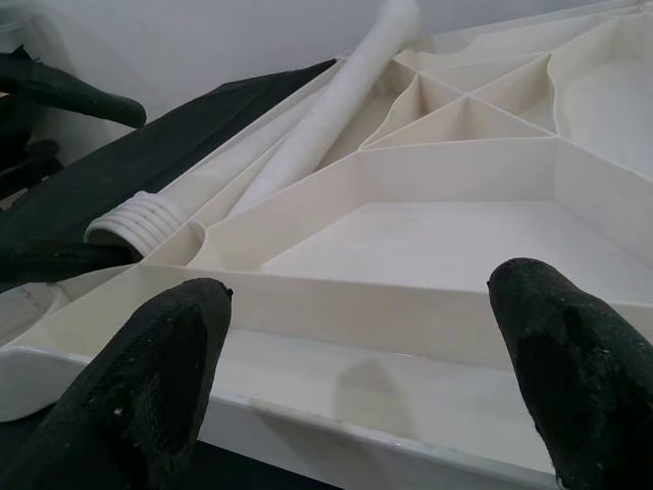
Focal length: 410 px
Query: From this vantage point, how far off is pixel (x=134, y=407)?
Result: approx. 2.4 in
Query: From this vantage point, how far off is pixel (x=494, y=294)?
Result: approx. 3.9 in
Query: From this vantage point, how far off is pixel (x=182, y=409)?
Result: approx. 2.9 in
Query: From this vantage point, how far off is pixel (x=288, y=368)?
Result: approx. 6.6 in
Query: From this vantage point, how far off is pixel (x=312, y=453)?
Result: approx. 4.0 in
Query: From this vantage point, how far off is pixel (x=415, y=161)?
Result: approx. 8.9 in
